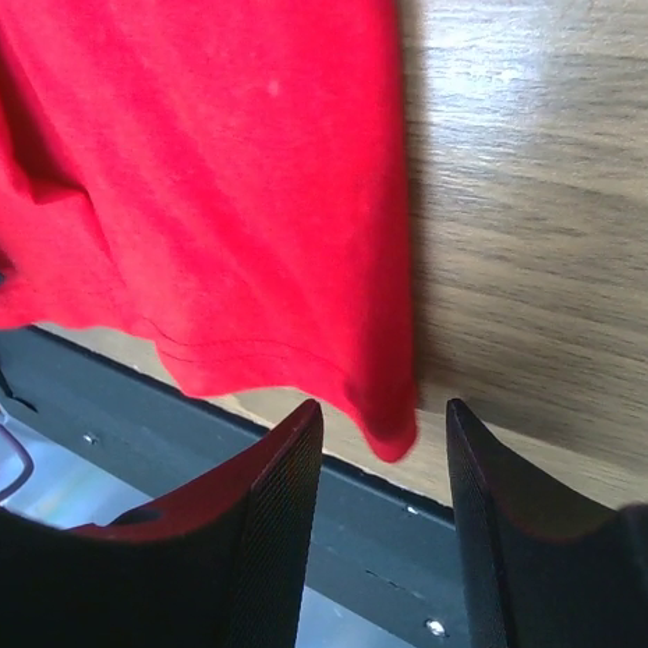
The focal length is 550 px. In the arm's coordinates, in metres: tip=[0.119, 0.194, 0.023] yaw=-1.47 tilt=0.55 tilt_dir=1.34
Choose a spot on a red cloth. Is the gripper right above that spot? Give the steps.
Red cloth: pixel (181, 173)
Going straight down, the gripper lands at: (384, 406)
Gap right in the image ≈ -0.064 m
Gap up in the image ≈ 0.052 m
Image right, in the arm's axes = (cos(yaw), sin(yaw)) = (cos(-1.47), sin(-1.47)) = (0.101, -0.995)
Image up, in the arm's axes = (-sin(yaw), cos(yaw)) = (0.995, 0.101)
Move = gap right × image right + gap up × image up = -0.064 × (0.101, -0.995) + 0.052 × (0.995, 0.101) = (0.045, 0.069) m
New position = tip + move = (0.119, 0.194) + (0.045, 0.069) = (0.164, 0.263) m
Distance to move = √(0.045² + 0.069²) = 0.082 m
Lined up (within 0.02 m)? 0.082 ≥ 0.02, so no
